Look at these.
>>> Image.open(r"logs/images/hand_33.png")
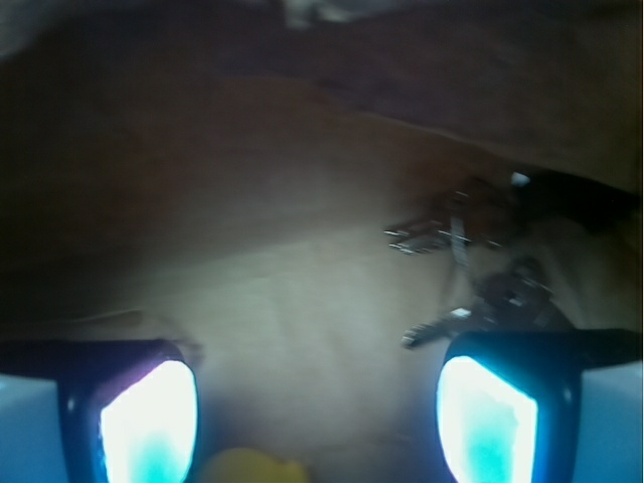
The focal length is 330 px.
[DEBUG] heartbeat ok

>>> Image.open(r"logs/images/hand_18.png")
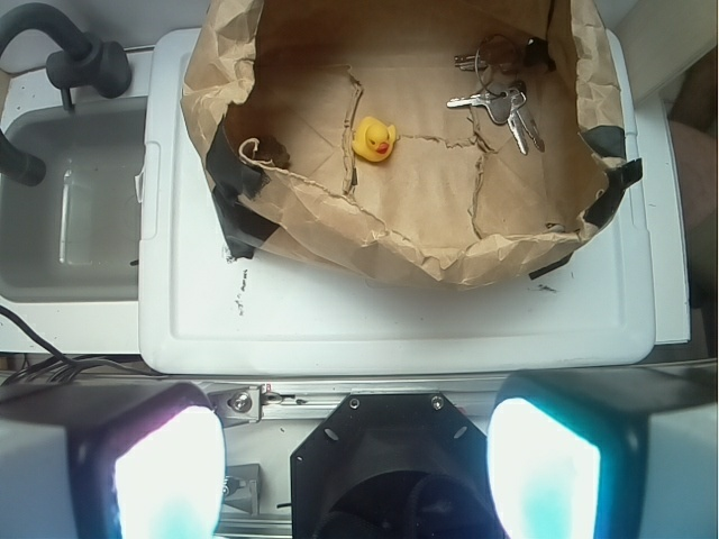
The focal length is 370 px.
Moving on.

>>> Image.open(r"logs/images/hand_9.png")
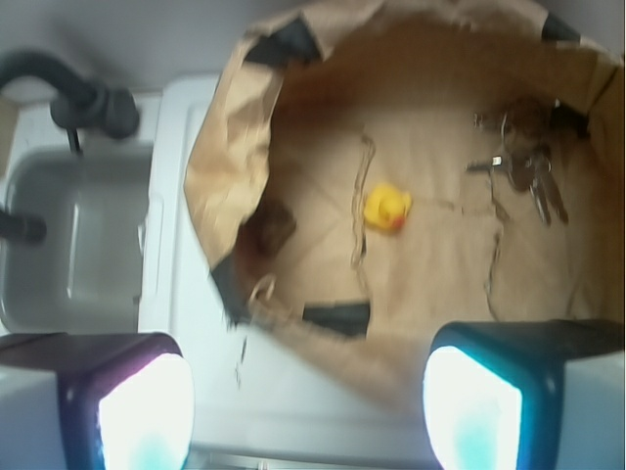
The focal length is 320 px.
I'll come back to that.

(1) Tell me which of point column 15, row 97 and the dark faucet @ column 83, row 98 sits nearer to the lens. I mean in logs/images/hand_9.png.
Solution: The dark faucet @ column 83, row 98.
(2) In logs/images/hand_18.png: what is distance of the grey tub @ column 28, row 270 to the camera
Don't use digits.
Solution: Thirty-five centimetres.
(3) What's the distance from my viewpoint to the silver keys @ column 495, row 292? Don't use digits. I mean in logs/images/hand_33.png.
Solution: Twelve centimetres.
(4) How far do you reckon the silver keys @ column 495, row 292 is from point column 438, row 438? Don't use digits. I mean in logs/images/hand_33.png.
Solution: Six centimetres.
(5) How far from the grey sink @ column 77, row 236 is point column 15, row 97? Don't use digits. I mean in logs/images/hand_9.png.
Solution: Seventeen centimetres.
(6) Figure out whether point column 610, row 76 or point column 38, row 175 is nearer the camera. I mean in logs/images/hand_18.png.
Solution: Point column 610, row 76.
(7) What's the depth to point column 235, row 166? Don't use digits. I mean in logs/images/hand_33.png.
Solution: Eleven centimetres.
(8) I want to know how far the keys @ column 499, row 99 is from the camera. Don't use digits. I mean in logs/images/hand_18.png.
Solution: Twenty-nine centimetres.
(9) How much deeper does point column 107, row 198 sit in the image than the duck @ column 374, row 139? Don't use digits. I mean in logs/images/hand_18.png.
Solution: Ten centimetres.
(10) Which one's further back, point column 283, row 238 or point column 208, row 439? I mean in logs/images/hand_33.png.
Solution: Point column 283, row 238.
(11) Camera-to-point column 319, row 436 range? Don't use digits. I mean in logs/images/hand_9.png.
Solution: Twenty-three centimetres.
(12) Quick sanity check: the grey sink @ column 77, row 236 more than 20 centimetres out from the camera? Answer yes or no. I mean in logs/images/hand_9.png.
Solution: Yes.
